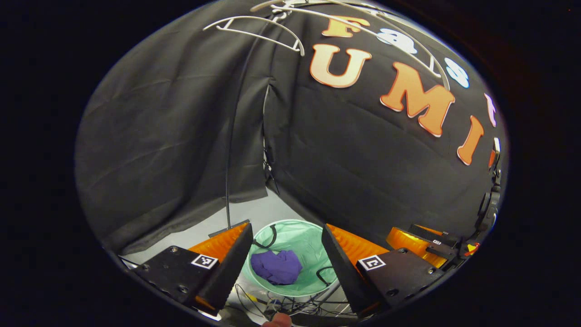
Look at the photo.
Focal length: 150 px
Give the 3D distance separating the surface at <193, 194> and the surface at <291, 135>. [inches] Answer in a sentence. In the real scene, the surface at <193, 194> and the surface at <291, 135> are separated by 29.2 inches, point to point.
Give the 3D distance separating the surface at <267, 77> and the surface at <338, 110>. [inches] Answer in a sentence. In the real scene, the surface at <267, 77> and the surface at <338, 110> are separated by 16.5 inches, point to point.
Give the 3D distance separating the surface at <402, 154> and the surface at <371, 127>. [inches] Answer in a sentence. In the real scene, the surface at <402, 154> and the surface at <371, 127> are separated by 8.8 inches, point to point.
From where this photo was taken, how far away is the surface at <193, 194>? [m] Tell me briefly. The depth of the surface at <193, 194> is 0.726 meters.
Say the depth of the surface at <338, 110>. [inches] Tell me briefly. The surface at <338, 110> is at a depth of 26.1 inches.
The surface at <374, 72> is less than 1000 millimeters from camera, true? Yes.
